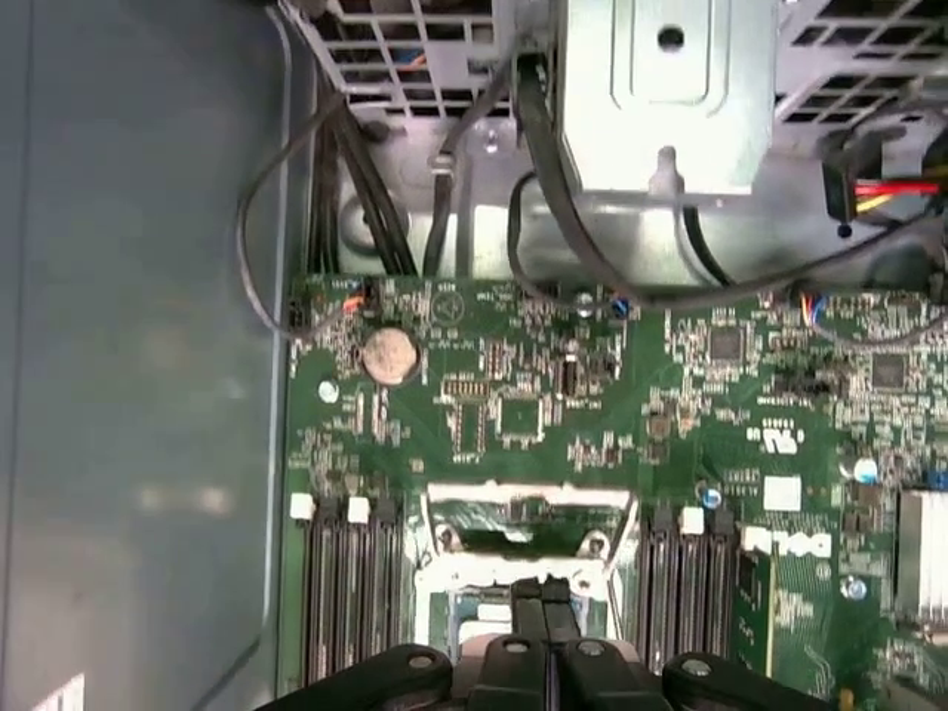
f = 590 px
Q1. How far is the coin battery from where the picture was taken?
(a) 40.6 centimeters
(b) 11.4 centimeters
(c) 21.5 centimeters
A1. (c)

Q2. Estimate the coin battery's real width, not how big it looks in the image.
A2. 2.0 centimeters.

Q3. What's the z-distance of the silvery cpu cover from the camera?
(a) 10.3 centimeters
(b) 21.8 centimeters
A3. (b)

